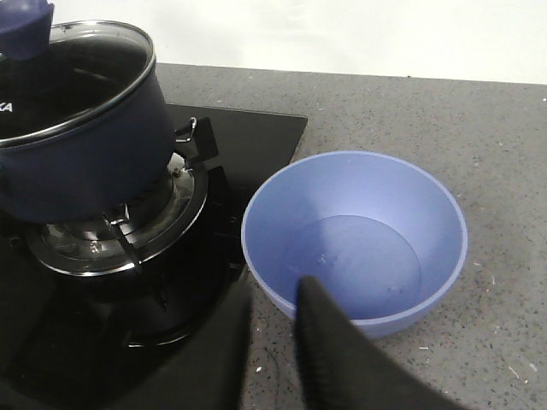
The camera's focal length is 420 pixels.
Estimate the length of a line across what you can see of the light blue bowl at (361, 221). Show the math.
Actual size ≈ 14.5 cm
Edge pixels: (244, 214), (462, 266)
Size in the image = √((462 − 244)² + (266 − 214)²) = 224 px
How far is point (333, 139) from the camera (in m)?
0.463
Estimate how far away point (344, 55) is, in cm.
54.2
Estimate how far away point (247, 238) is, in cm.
28.7
